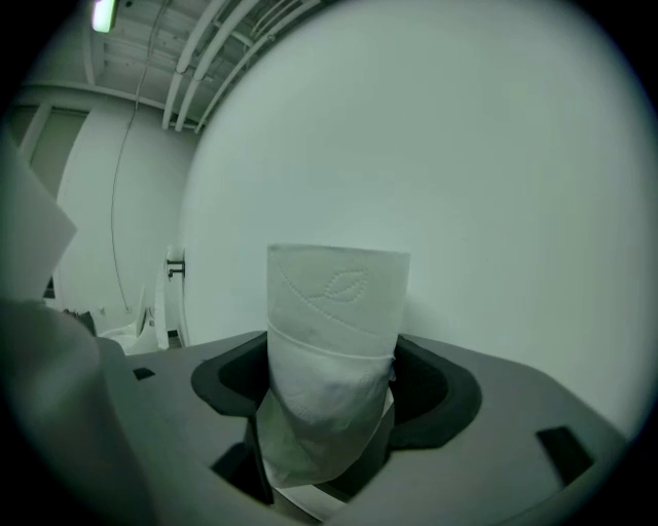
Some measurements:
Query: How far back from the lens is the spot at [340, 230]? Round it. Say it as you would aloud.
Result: Sixteen centimetres.
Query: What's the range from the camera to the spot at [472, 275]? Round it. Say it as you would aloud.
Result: Nine centimetres.
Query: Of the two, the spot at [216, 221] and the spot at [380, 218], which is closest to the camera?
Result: The spot at [380, 218].
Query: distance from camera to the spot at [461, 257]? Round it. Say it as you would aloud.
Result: Ten centimetres.
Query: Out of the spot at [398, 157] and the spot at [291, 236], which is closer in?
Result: The spot at [398, 157].
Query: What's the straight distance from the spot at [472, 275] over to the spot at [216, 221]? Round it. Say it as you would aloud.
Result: Fifty-three centimetres.
